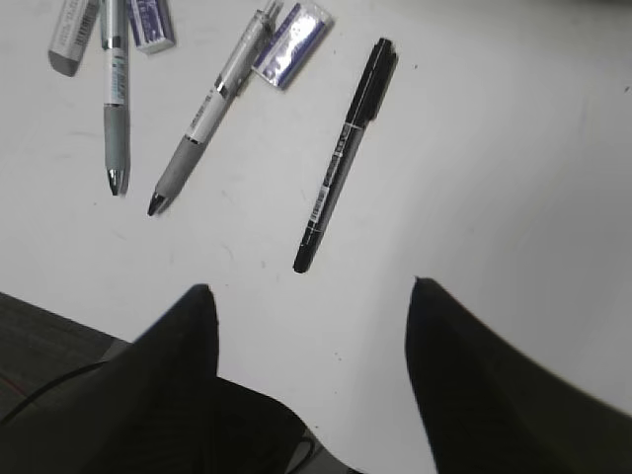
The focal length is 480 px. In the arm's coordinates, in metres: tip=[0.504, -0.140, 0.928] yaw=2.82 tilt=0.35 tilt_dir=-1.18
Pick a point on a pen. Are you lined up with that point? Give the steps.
Pen: at (373, 83)
Going straight down, the gripper lands at: (373, 220)
Offset right in the picture ≈ 0.000 m
Offset up in the picture ≈ 0.074 m
Picture right, in the arm's axes = (cos(yaw), sin(yaw)) = (cos(2.82), sin(2.82)) = (-0.949, 0.316)
Picture up, in the arm's axes = (-sin(yaw), cos(yaw)) = (-0.316, -0.949)
Move = offset right × picture right + offset up × picture up = 0.000 × (-0.949, 0.316) + 0.074 × (-0.316, -0.949) = (-0.023, -0.070) m
Target = tip + move = (0.504, -0.140) + (-0.023, -0.070) = (0.481, -0.210) m
Length of the move = √((-0.023)² + (-0.070)²) = 0.074 m
Lined up (within 0.02 m)? 0.074 ≥ 0.02, so no
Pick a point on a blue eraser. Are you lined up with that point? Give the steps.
Blue eraser: at (150, 20)
Going straight down, the gripper lands at: (373, 220)
Offset right in the picture ≈ -0.126 m
Offset up in the picture ≈ 0.111 m
Picture right, in the arm's axes = (cos(yaw), sin(yaw)) = (cos(2.82), sin(2.82)) = (-0.949, 0.316)
Picture up, in the arm's axes = (-sin(yaw), cos(yaw)) = (-0.316, -0.949)
Move = offset right × picture right + offset up × picture up = -0.126 × (-0.949, 0.316) + 0.111 × (-0.316, -0.949) = (0.084, -0.145) m
Target = tip + move = (0.504, -0.140) + (0.084, -0.145) = (0.588, -0.285) m
Length of the move = √(0.084² + (-0.145)²) = 0.168 m
Lined up (within 0.02 m)? 0.168 ≥ 0.02, so no
